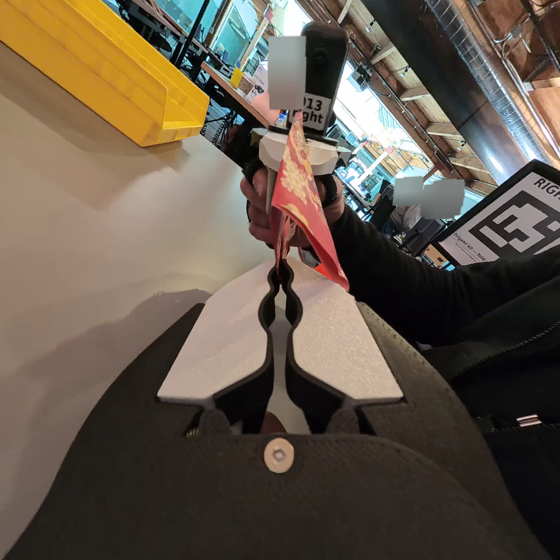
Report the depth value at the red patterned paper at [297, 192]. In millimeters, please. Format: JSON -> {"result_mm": 103}
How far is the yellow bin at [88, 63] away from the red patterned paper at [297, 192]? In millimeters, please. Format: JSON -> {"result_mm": 457}
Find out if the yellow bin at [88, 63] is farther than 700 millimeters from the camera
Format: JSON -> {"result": false}
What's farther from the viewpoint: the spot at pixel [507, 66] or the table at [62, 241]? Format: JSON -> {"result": "spot at pixel [507, 66]"}
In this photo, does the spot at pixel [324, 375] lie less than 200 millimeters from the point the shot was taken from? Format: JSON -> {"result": true}
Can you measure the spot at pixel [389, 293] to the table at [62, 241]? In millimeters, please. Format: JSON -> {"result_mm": 404}
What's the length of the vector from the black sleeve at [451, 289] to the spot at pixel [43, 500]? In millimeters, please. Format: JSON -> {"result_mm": 486}
